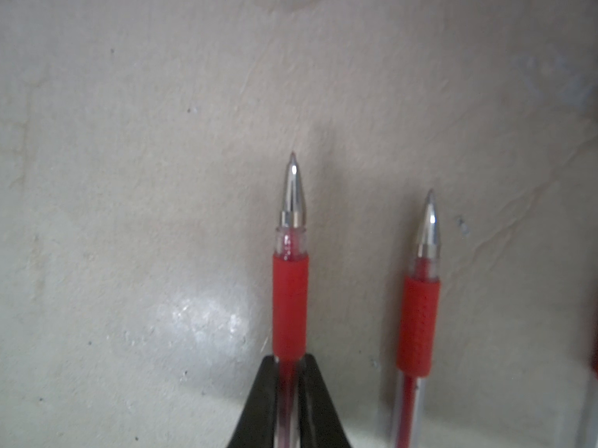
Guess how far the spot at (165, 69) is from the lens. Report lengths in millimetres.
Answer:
88 millimetres.
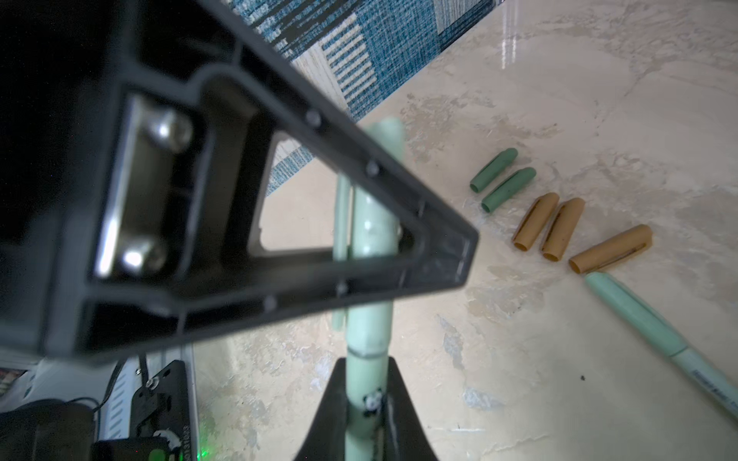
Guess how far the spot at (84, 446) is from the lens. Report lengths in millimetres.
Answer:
198 millimetres.
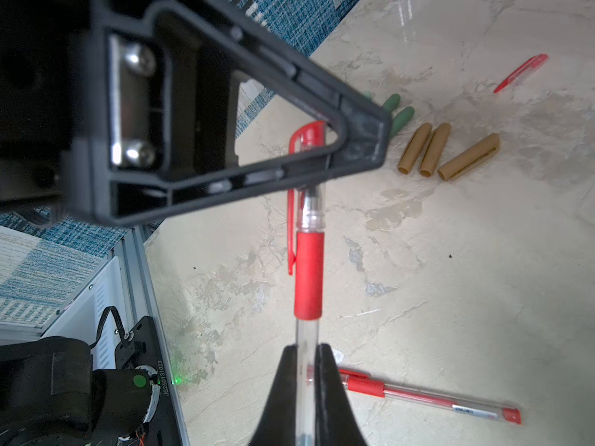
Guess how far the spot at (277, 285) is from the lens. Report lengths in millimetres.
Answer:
294 millimetres.
